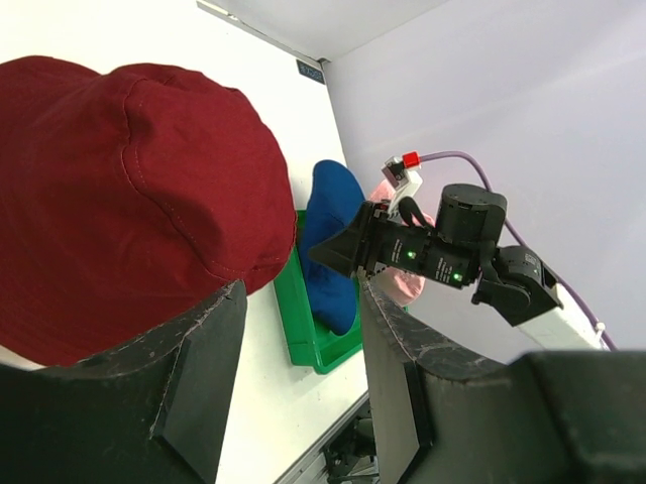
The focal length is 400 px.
**If the gripper is at the image centre, which way, right or left, must it move in the image to get away from the dark red hat at pixel (146,192)? Return JSON.**
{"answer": "right"}

**The dark red hat at pixel (146,192) lands on which side, right or left, if the image is flipped side-to-side? Return JSON.**
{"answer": "right"}

